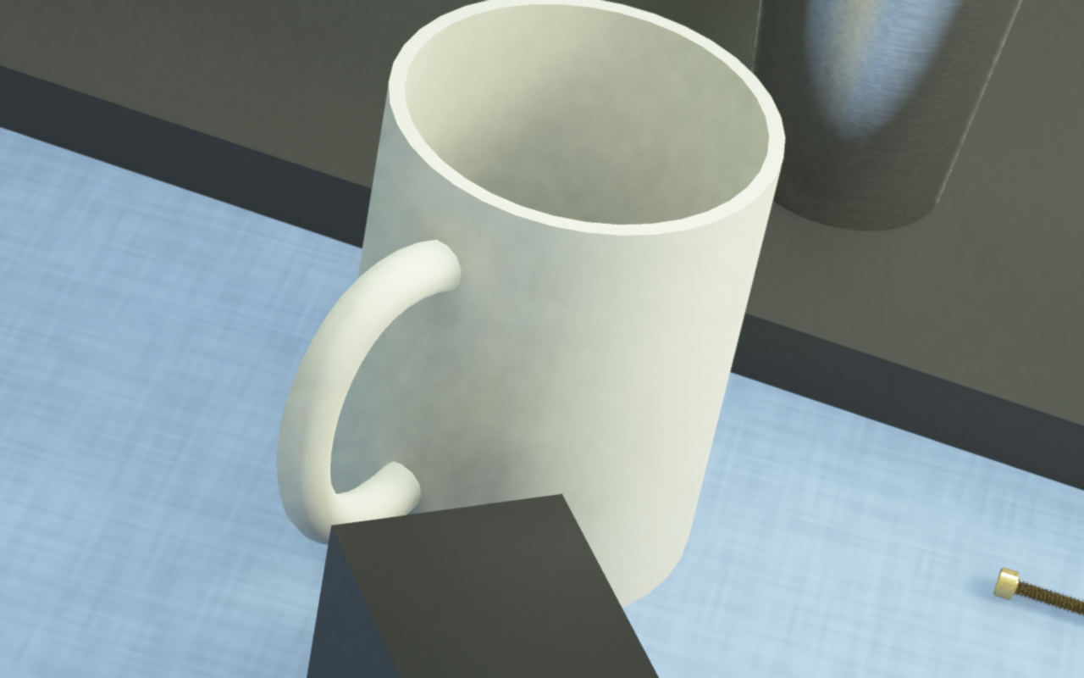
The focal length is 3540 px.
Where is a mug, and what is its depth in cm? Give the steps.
Position in the image: (537, 299)
Endpoints: (363, 247), (737, 340)
Apparent size = √((737 - 363)² + (340 - 247)²) = 385 px
Actual size ≈ 7.4 cm
Distance from the camera = focal length · actual size / apparent size = 3540 · 7.4 / 385 = 68.0 cm
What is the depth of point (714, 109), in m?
0.70
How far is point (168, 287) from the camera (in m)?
0.77
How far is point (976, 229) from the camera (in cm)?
80.0
